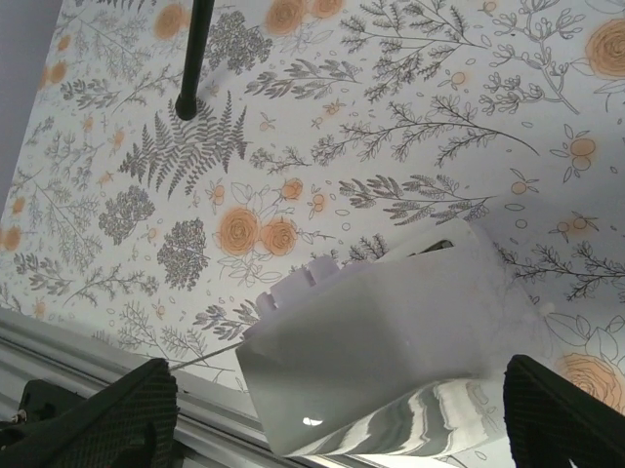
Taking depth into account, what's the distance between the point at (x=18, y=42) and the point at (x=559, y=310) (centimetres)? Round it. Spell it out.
sixty-seven centimetres
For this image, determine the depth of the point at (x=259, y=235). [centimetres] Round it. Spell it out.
thirty-four centimetres
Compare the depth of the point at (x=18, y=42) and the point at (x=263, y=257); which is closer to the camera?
the point at (x=263, y=257)
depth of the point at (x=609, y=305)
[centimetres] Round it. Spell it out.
twenty-two centimetres
